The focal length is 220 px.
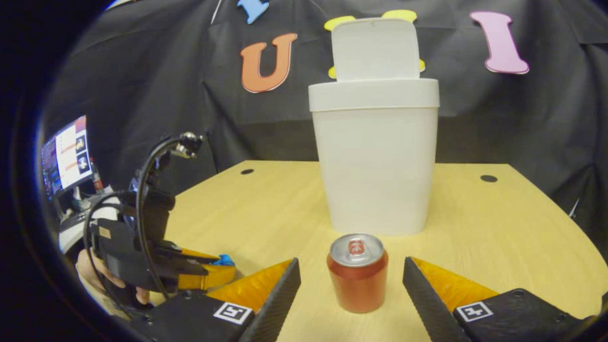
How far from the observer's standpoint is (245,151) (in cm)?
105.2

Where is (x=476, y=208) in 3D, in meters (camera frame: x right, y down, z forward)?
(0.371, 0.097, 0.344)

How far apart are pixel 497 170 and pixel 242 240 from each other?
77.6 centimetres

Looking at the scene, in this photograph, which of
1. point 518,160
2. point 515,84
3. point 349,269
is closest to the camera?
point 349,269

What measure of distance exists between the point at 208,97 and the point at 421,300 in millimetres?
1238

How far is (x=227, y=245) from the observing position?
402 mm

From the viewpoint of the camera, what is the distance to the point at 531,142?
39.2 cm

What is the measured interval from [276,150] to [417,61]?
0.72 metres

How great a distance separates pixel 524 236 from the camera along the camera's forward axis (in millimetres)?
206

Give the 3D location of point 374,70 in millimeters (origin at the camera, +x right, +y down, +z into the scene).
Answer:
(146, -256, 406)

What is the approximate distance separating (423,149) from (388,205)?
123 mm

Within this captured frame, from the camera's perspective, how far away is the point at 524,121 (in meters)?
0.39

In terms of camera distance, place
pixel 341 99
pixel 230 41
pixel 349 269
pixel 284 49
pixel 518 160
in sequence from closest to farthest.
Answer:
1. pixel 349 269
2. pixel 341 99
3. pixel 518 160
4. pixel 284 49
5. pixel 230 41

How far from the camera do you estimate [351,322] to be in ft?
0.64

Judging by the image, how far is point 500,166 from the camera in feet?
1.63

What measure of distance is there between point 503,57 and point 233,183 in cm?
106.6

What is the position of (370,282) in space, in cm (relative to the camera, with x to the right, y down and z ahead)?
(5.9, 12.8, 17.8)

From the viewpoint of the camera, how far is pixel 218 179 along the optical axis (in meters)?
0.84

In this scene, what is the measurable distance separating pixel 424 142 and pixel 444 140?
17.41 inches

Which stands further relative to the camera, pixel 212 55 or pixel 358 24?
pixel 212 55

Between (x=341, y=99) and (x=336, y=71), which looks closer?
(x=341, y=99)

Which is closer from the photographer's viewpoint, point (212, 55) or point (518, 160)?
point (518, 160)

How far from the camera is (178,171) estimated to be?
39.21 inches
